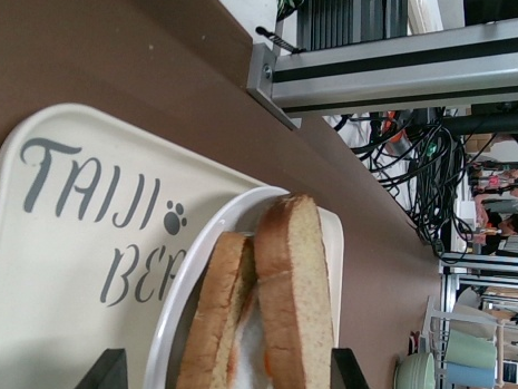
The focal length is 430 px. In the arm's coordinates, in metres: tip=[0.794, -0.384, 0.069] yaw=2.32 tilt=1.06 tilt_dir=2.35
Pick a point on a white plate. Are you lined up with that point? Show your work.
White plate: pixel (238, 215)
Where the gripper would land if lowered vertically: (95, 332)
Error right in the image ≈ 0.080 m
Error up in the image ≈ 0.048 m
Image right, in the arm's axes = (cos(yaw), sin(yaw)) = (cos(2.32), sin(2.32)) = (-0.681, 0.732)
Image up, in the arm's axes = (-sin(yaw), cos(yaw)) = (-0.732, -0.681)
Move = error right · image right + error up · image up = 0.080 · (-0.681, 0.732) + 0.048 · (-0.732, -0.681) = (-0.090, 0.026) m
New position = tip + move = (0.794, -0.384) + (-0.090, 0.026) = (0.704, -0.358) m
Length of the move = √((-0.090)² + 0.026²) = 0.094 m
Lined up (within 0.02 m)? 0.094 ≥ 0.02, so no
